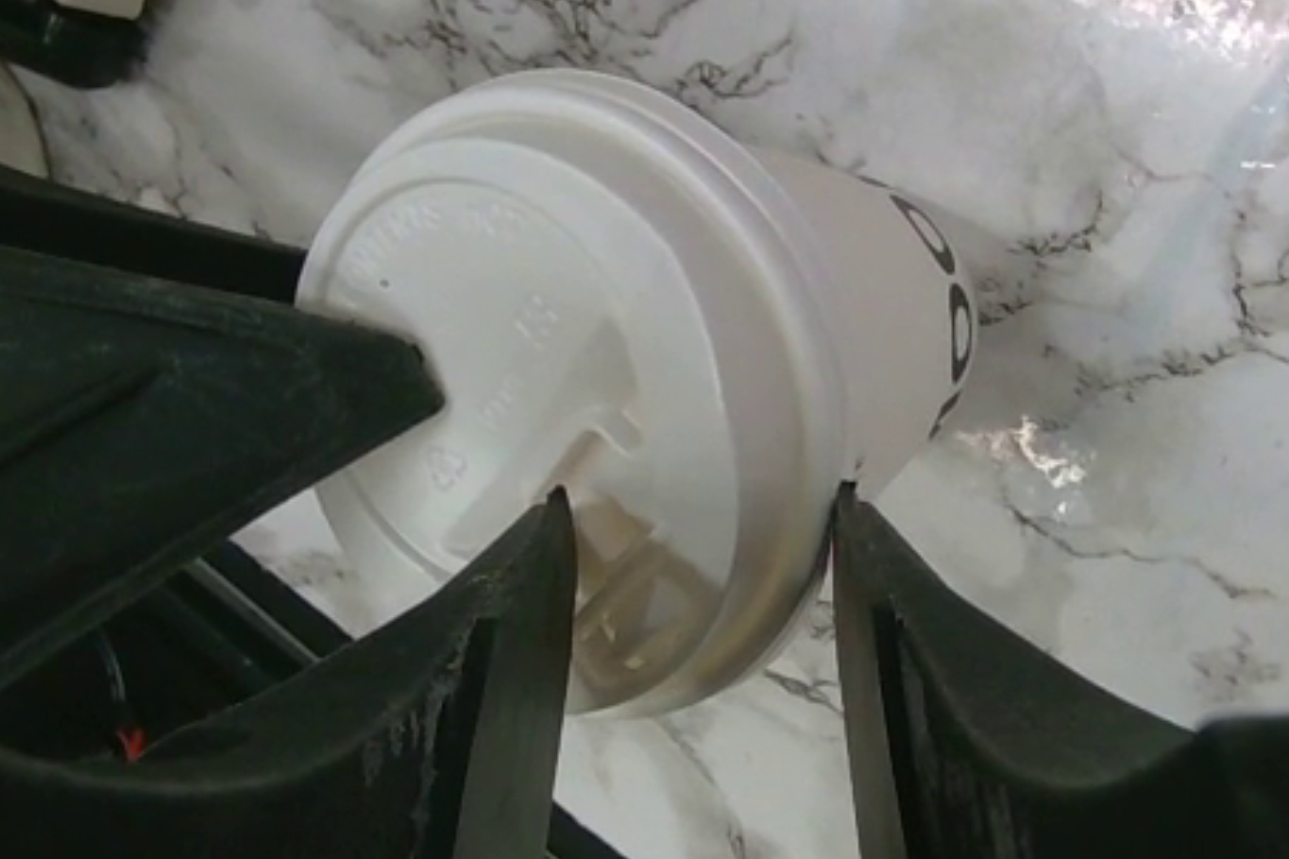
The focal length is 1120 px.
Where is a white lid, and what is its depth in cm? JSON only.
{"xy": [607, 282], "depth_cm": 14.1}
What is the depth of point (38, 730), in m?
0.359
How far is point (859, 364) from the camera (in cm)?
16.4
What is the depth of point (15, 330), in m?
0.135
